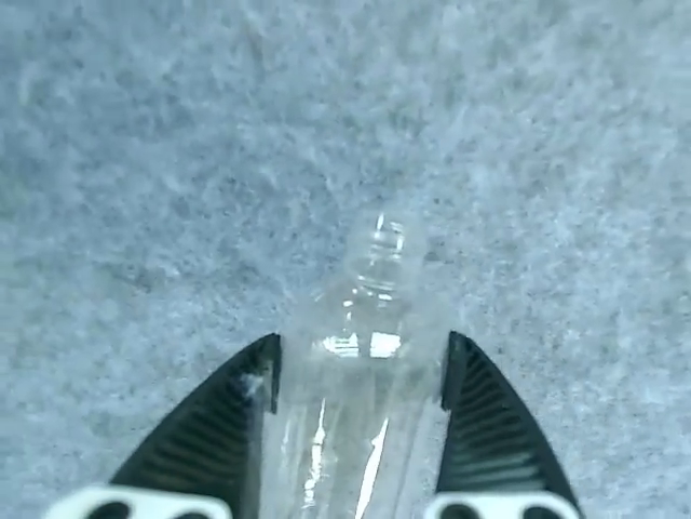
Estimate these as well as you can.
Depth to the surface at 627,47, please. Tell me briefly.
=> The scene depth at the surface at 627,47 is 11.2 centimetres.
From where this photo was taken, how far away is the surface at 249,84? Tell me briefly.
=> The depth of the surface at 249,84 is 11.6 centimetres.
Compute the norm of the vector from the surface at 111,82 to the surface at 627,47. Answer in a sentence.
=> The actual distance between the surface at 111,82 and the surface at 627,47 is close to 12.1 centimetres.
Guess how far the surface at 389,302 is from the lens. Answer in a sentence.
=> The surface at 389,302 lies at roughly 13.0 centimetres from the camera.
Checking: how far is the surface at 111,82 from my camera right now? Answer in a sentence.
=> The picture puts the surface at 111,82 at a depth of 11.6 centimetres.
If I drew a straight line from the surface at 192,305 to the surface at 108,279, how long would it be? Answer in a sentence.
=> The Euclidean distance from the surface at 192,305 to the surface at 108,279 measures 2.4 centimetres.
